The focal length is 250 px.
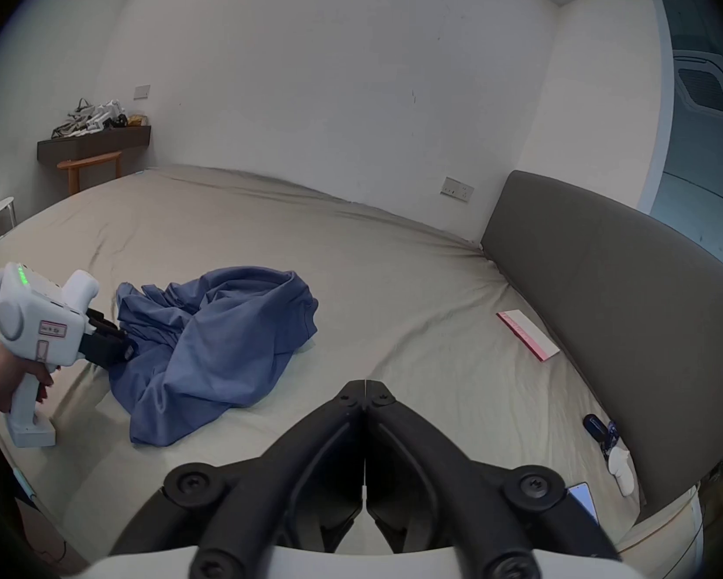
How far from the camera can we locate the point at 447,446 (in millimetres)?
62

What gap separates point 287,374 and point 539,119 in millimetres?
1598

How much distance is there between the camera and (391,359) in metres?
0.427

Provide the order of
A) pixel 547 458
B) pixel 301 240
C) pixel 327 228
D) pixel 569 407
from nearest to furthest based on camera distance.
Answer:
pixel 547 458
pixel 569 407
pixel 301 240
pixel 327 228

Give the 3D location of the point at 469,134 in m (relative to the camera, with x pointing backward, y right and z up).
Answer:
(-1.052, 0.564, 0.808)

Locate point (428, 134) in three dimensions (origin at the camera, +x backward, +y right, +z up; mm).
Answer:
(-1075, 341, 789)

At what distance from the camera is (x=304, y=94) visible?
98.2cm

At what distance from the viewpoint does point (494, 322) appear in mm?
643

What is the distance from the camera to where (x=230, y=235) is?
0.621 metres

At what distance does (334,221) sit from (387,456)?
0.917m

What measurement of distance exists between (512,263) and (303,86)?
4.419ft

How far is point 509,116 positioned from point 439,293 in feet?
3.756

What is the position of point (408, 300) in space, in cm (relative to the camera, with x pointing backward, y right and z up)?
(-60.8, 11.8, -2.8)

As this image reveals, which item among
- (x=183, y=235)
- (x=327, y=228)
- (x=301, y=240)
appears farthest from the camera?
(x=327, y=228)

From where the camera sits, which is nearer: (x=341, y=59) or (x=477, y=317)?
(x=477, y=317)

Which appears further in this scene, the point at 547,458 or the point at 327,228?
the point at 327,228

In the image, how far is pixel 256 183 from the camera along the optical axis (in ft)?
3.577

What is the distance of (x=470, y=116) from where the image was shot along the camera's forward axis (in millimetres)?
997

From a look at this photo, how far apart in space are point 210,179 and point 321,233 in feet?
2.389

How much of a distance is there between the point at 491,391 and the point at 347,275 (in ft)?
1.398

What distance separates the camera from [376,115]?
103.8 cm

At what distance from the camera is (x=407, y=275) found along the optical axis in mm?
723

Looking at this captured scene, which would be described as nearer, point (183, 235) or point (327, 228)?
point (183, 235)
